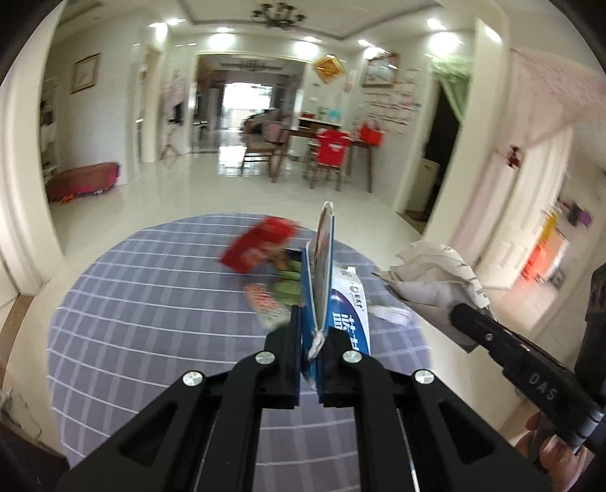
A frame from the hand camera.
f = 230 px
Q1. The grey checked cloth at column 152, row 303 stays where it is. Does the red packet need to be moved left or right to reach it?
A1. left

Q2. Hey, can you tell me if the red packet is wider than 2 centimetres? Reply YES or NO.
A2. YES

